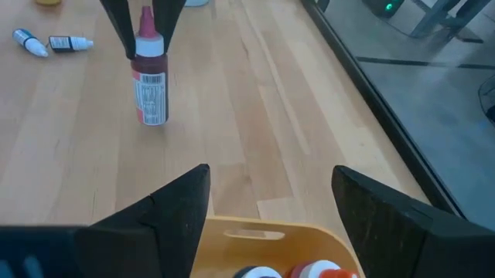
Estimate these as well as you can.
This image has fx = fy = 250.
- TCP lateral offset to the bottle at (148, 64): left by 4.1in
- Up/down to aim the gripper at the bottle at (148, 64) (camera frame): up
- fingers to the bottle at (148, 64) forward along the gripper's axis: 5.9in
